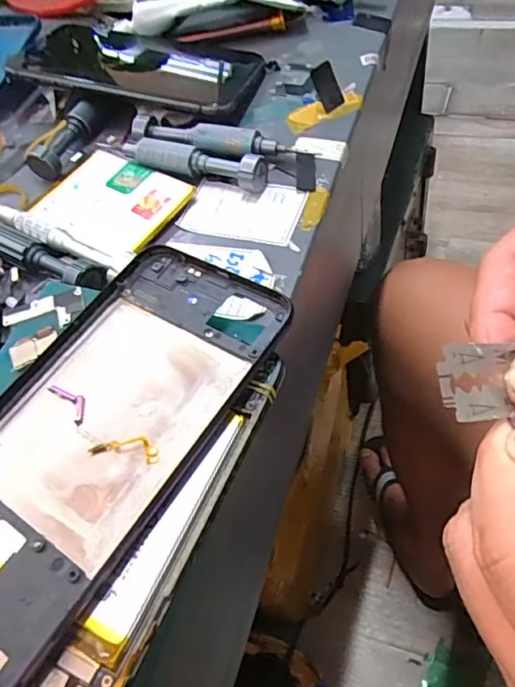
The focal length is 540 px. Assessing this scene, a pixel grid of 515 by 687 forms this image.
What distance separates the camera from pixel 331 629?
0.790 meters

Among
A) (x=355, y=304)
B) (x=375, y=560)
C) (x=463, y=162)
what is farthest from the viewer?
(x=463, y=162)

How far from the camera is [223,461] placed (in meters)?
0.171

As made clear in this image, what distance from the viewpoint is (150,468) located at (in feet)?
0.556

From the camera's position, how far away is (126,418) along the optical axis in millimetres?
181

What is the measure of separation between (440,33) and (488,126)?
0.489 m

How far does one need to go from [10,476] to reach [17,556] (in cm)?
2.7

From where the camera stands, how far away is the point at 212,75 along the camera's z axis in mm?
345

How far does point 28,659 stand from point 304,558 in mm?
763

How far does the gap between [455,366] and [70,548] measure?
12.4 centimetres

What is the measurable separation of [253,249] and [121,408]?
4.17 inches

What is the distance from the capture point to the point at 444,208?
4.022ft

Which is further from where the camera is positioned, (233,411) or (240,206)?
(240,206)

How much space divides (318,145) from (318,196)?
0.038 meters

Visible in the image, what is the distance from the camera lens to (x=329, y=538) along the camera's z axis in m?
0.868

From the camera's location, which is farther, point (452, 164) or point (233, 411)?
point (452, 164)

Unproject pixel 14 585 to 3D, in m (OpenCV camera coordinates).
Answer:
(-0.070, 0.069, 0.156)

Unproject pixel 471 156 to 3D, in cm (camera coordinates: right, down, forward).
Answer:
(53.7, -46.8, 132.3)

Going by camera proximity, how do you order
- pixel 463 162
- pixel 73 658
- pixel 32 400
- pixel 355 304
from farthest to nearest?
pixel 463 162
pixel 355 304
pixel 32 400
pixel 73 658

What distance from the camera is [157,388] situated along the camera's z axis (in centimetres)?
18.6

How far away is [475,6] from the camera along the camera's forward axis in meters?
1.797

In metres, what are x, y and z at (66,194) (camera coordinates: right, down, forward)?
(-0.101, -0.080, 0.286)

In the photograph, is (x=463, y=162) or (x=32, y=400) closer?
(x=32, y=400)
